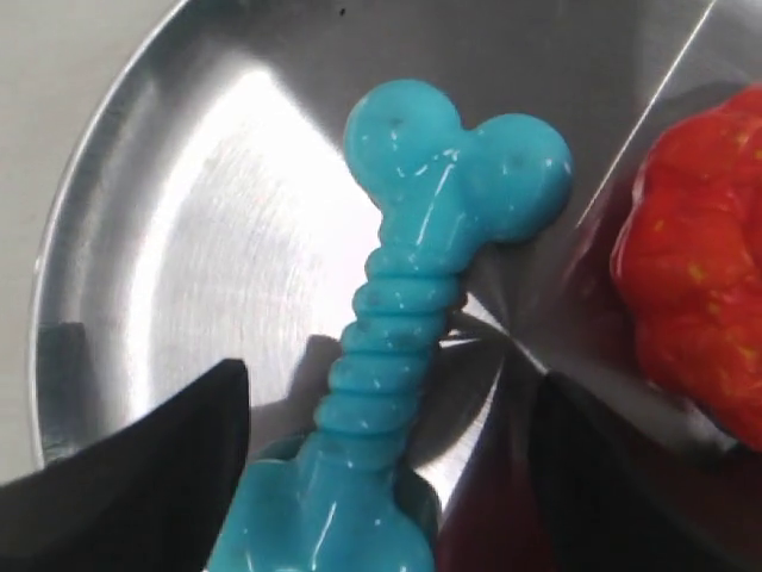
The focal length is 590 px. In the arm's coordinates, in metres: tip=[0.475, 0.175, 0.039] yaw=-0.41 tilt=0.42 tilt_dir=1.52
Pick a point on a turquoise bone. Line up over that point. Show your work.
Turquoise bone: pixel (411, 299)
Spot straight below the gripper: (397, 406)
Gap right in the image ≈ 0.003 m
Gap up in the image ≈ 0.025 m
Image right, in the arm's axes = (cos(yaw), sin(yaw)) = (cos(-0.41), sin(-0.41)) = (0.917, -0.399)
Image up, in the arm's axes = (-sin(yaw), cos(yaw)) = (0.399, 0.917)
Move = gap right × image right + gap up × image up = 0.003 × (0.917, -0.399) + 0.025 × (0.399, 0.917) = (0.013, 0.022) m
New position = tip + move = (0.475, 0.175) + (0.013, 0.022) = (0.488, 0.197) m
Distance to move = √(0.013² + 0.022²) = 0.026 m
Lined up to begin with (within 0.02 m)? 0.026 ≥ 0.02, so no
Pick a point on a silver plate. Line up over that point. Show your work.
Silver plate: pixel (204, 228)
Spot straight below the gripper: (397, 406)
Gap right in the image ≈ -0.059 m
Gap up in the image ≈ 0.044 m
Image right, in the arm's axes = (cos(yaw), sin(yaw)) = (cos(-0.41), sin(-0.41)) = (0.917, -0.399)
Image up, in the arm's axes = (-sin(yaw), cos(yaw)) = (0.399, 0.917)
Move = gap right × image right + gap up × image up = -0.059 × (0.917, -0.399) + 0.044 × (0.399, 0.917) = (-0.037, 0.064) m
New position = tip + move = (0.475, 0.175) + (-0.037, 0.064) = (0.438, 0.239) m
Distance to move = √((-0.037)² + 0.064²) = 0.074 m
Lined up to begin with (within 0.02 m)? 0.074 ≥ 0.02, so no
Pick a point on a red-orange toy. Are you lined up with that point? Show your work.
Red-orange toy: pixel (697, 274)
Spot straight below the gripper: (397, 406)
Gap right in the image ≈ 0.062 m
Gap up in the image ≈ 0.032 m
Image right, in the arm's axes = (cos(yaw), sin(yaw)) = (cos(-0.41), sin(-0.41)) = (0.917, -0.399)
Image up, in the arm's axes = (-sin(yaw), cos(yaw)) = (0.399, 0.917)
Move = gap right × image right + gap up × image up = 0.062 × (0.917, -0.399) + 0.032 × (0.399, 0.917) = (0.070, 0.005) m
New position = tip + move = (0.475, 0.175) + (0.070, 0.005) = (0.545, 0.180) m
Distance to move = √(0.070² + 0.005²) = 0.070 m
Lined up (within 0.02 m)? 0.070 ≥ 0.02, so no
